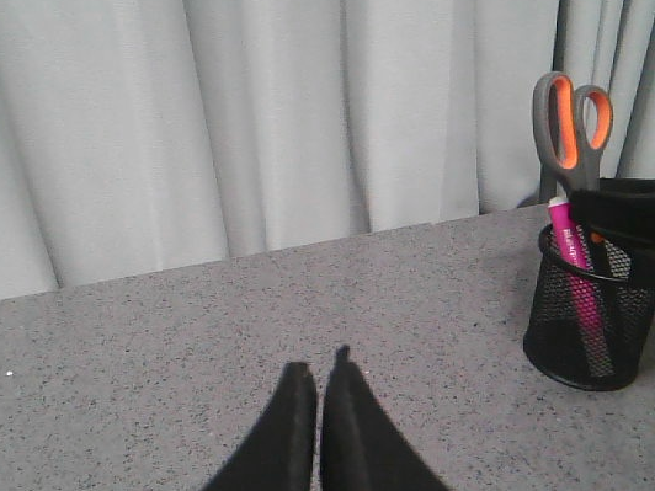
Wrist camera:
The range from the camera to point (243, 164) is 577 mm.
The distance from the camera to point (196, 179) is 538 mm.
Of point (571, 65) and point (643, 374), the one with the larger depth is point (571, 65).
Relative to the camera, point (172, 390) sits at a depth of 441 mm.
